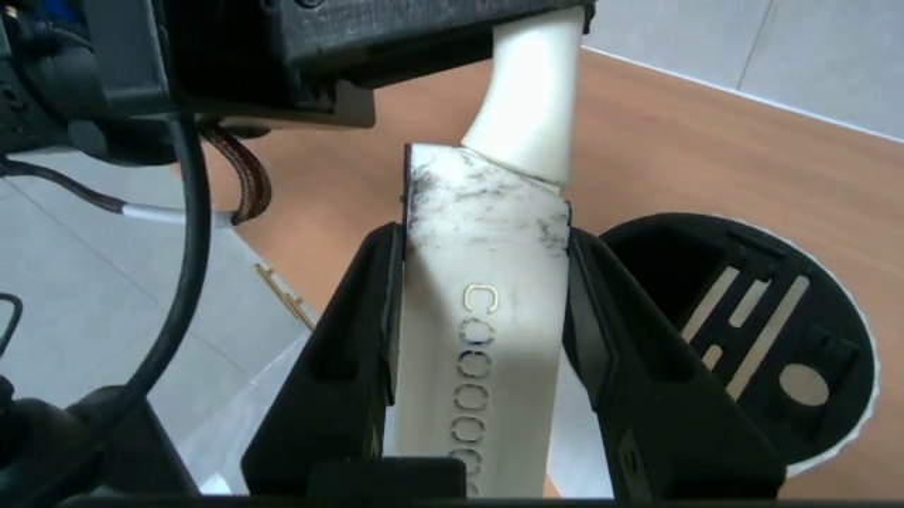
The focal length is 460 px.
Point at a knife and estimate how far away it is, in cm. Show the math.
Pixel: (530, 85)
Edges: (406, 244), (566, 254)
Span in pixels = √((566 − 406)² + (254 − 244)²) = 160 px
Real span ≈ 4.3 cm
Depth = focal length × real span ÷ span in pixels = 460 × 4.3 ÷ 160 = 12.4 cm
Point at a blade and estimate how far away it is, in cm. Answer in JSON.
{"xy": [486, 325], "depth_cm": 12.2}
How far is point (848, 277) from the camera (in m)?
0.435
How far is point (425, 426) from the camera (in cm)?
12.3
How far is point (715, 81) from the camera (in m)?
0.641
